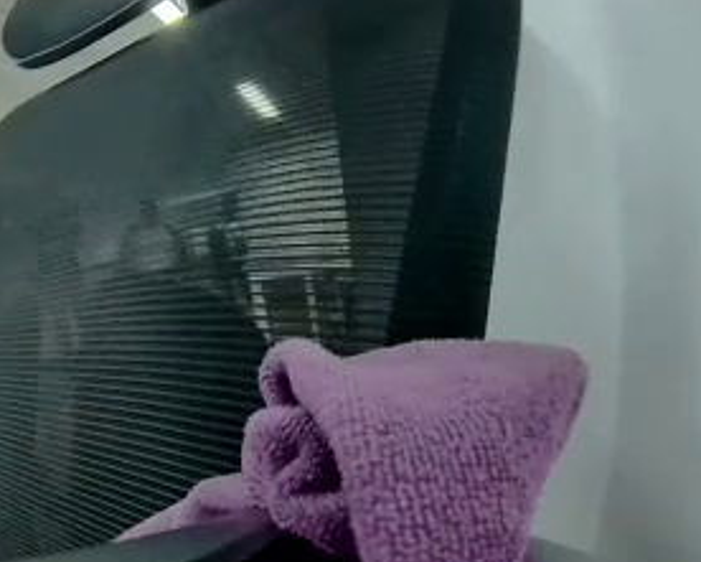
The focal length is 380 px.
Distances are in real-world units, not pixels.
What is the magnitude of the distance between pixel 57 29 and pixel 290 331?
16.20 inches

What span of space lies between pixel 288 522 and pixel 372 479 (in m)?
0.03

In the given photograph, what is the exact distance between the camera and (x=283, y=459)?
0.264 feet

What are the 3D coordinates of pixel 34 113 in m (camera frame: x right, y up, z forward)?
(-0.321, 0.180, 0.316)

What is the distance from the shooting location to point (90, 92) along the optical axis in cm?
27.9

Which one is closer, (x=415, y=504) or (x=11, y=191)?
(x=415, y=504)

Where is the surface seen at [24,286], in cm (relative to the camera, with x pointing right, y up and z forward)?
(-22.8, 0.2, 22.1)

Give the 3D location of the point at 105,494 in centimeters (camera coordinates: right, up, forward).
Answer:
(-12.0, -10.1, 15.0)

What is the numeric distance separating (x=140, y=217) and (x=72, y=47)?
0.858ft

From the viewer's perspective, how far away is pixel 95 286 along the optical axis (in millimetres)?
193

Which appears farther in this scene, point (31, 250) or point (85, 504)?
point (31, 250)

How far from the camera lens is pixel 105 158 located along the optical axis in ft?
0.76

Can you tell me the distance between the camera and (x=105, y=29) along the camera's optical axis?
28.6cm

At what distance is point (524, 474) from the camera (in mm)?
64

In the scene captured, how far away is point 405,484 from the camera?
0.06 metres

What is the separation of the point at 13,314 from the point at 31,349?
44 millimetres

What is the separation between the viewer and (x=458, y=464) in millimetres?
63

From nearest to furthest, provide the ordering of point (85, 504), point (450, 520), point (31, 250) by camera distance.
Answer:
1. point (450, 520)
2. point (85, 504)
3. point (31, 250)

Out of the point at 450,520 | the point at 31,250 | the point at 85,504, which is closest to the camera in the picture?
the point at 450,520

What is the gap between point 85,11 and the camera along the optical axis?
0.29 meters

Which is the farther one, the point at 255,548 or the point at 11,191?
the point at 11,191

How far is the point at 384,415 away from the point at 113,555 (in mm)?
60
